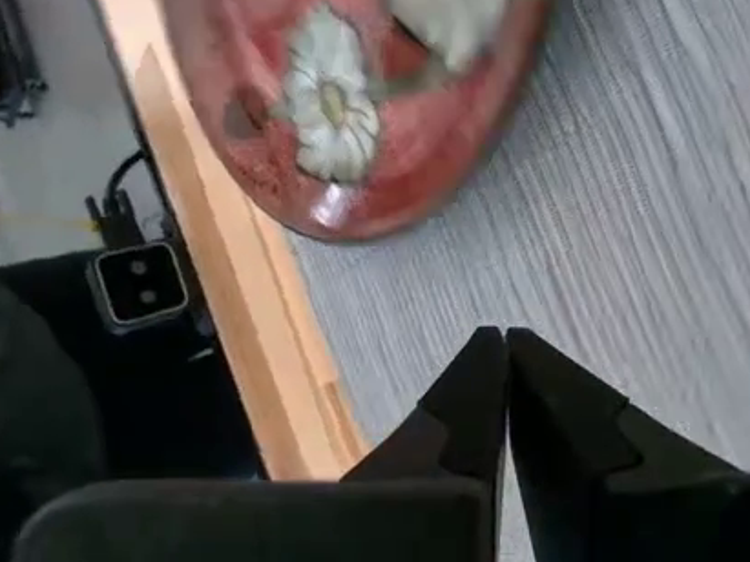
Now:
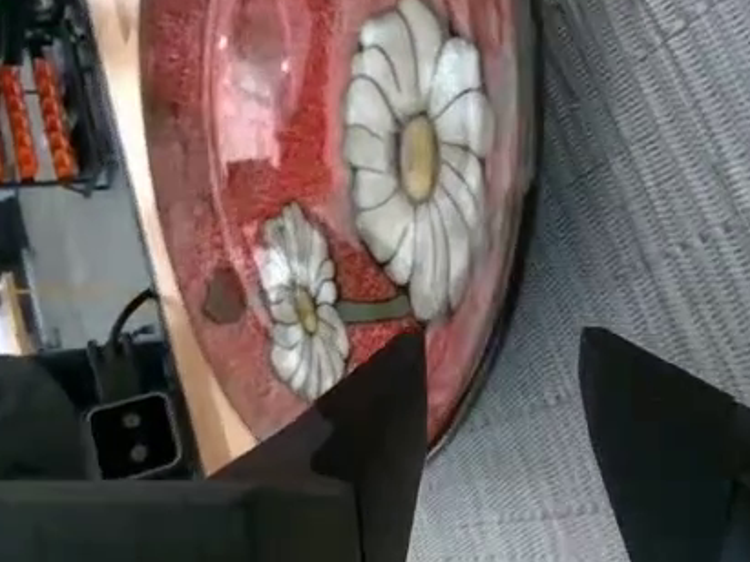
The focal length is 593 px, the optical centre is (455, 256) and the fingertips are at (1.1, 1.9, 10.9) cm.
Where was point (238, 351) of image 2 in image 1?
[263, 160]
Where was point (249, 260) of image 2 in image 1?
[269, 73]
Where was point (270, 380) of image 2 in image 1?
[299, 178]
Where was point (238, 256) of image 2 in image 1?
[256, 73]
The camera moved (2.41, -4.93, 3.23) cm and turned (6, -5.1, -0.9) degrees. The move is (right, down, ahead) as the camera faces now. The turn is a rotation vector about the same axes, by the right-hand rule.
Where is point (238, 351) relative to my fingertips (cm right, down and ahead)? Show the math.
Match in image 1: (263, 160)
Lens distortion: small
With the camera's turn undone = (263, 160) rotated by (-6, 5.1, 0.9) degrees = (323, 222)
Disparity in y = 222 - 351 = -129 px
Pixels from centre = 222 - 256 = -34 px
Depth = (focal length * move down - pixels from centre * move ahead) / disparity = (593 * (-4.93) - (-34) * 3.23) / (-129) = (-2923.49 - (-109.82)) / (-129) = -2813.67 / (-129) = 21.8 cm
Right of the camera = (x - centre x) * depth / focal length = (238 - 455) * 21.8 / 593 = -8.0 cm
Down from the camera = (y - centre y) * depth / focal length = (351 - 256) * 21.8 / 593 = 3.5 cm
Offset = (right, down, depth) - fingertips = (-8.0, 3.5, 21.8) - (1.1, 1.9, 10.9) = (-9.1, 1.6, 10.9) cm
Would the fingertips close on that exact spot? no
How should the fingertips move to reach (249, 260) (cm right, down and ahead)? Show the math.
Match in image 1: (269, 73)
Lens distortion: small
With the camera's turn undone = (269, 73) rotated by (-6, 5.1, 0.9) degrees = (332, 140)
Disparity in y = 140 - 260 = -120 px
Pixels from centre = 140 - 256 = -116 px
Depth = (focal length * move down - pixels from centre * move ahead) / disparity = (593 * (-4.93) - (-116) * 3.23) / (-120) = (-2923.49 - (-374.68)) / (-120) = -2548.81 / (-120) = 21.2 cm
Right of the camera = (x - centre x) * depth / focal length = (249 - 455) * 21.2 / 593 = -7.4 cm
Down from the camera = (y - centre y) * depth / focal length = (260 - 256) * 21.2 / 593 = 0.1 cm
Offset = (right, down, depth) - fingertips = (-7.4, 0.1, 21.2) - (1.1, 1.9, 10.9) = (-8.5, -1.8, 10.3) cm
Would the fingertips close on that exact spot? no
